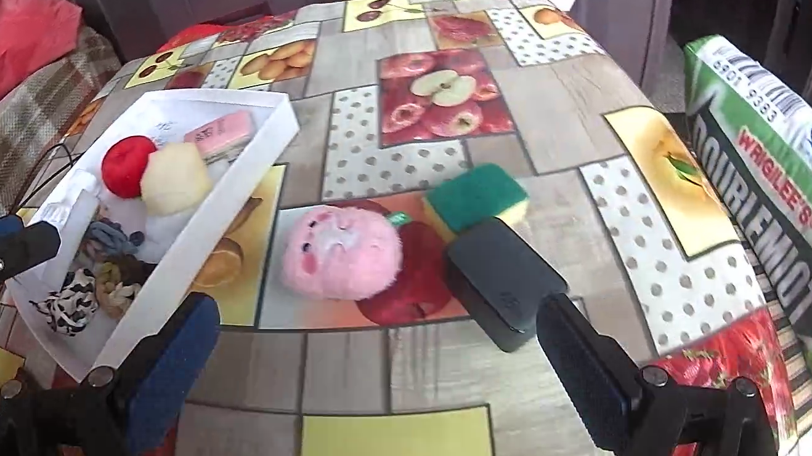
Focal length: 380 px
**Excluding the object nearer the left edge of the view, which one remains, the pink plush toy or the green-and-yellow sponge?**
the green-and-yellow sponge

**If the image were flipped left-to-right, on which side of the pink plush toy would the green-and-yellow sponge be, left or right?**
left

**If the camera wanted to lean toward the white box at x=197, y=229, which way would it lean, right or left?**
left

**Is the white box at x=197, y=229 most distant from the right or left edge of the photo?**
right

